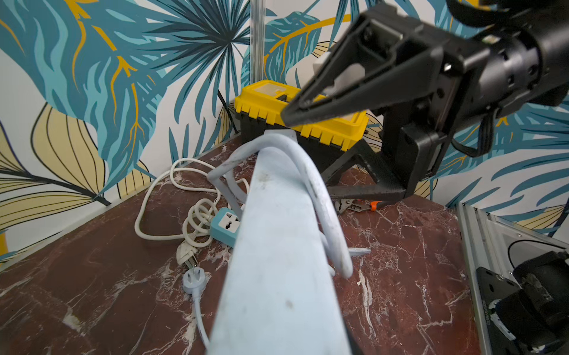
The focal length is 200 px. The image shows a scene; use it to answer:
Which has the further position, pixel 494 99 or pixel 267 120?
pixel 267 120

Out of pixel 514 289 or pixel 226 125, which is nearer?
pixel 514 289

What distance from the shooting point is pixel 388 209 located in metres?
0.54

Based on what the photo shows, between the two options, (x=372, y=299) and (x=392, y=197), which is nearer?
(x=392, y=197)

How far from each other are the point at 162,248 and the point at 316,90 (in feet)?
1.30

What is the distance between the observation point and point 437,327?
33.8cm

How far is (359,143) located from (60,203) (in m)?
0.54

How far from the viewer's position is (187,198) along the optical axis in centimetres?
47.5

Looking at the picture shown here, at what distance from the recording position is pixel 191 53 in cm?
50.8

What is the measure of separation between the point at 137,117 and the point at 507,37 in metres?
0.57

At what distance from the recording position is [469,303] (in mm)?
375

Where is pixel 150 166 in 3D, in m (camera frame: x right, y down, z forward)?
(-0.345, -0.024, 0.516)

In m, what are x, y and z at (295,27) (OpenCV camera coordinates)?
(0.034, -0.417, 0.595)

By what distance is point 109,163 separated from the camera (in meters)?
0.43

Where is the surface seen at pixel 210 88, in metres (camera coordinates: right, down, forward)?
(-0.219, -0.245, 0.592)

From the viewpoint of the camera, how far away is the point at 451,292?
1.266ft

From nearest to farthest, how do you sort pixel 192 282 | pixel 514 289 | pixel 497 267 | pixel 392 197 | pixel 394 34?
pixel 394 34, pixel 392 197, pixel 192 282, pixel 514 289, pixel 497 267

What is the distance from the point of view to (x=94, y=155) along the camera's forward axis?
0.40 meters

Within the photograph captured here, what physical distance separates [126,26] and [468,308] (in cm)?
81.1

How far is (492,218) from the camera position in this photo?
1.832 feet

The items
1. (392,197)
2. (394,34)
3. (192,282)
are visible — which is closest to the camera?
(394,34)

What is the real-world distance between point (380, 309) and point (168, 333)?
34.1cm

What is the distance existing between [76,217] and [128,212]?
0.10m
